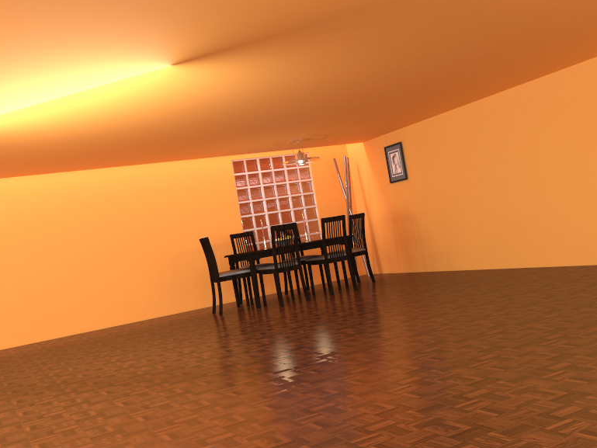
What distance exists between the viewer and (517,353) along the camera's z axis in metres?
3.03

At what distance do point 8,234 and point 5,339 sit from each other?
42.8 inches

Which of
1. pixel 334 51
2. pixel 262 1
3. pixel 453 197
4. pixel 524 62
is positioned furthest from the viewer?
pixel 453 197

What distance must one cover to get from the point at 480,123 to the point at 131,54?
432 centimetres

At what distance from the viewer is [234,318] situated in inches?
254

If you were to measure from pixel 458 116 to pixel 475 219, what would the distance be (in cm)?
109

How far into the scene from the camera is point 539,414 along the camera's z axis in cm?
215

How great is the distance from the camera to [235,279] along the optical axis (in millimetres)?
7117

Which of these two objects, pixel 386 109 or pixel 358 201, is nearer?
pixel 386 109

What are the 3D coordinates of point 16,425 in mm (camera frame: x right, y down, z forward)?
(-1327, 949, 3322)

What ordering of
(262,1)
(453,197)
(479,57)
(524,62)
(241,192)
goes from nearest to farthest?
(262,1) → (479,57) → (524,62) → (453,197) → (241,192)

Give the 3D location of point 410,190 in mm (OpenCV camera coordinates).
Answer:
(1324, -396, 8110)

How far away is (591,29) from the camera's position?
4.55m

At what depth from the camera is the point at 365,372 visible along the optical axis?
3185 mm

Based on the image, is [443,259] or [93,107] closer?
[93,107]

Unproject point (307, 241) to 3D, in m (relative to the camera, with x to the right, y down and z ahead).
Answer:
(0.10, 0.19, 7.66)

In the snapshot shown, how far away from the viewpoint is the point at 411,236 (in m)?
8.22

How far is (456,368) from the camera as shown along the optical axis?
295 cm

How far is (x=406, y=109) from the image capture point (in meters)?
6.69

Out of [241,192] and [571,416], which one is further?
[241,192]

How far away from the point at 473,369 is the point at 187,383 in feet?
5.08

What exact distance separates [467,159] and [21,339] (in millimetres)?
5032

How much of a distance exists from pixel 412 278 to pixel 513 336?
4.10 meters
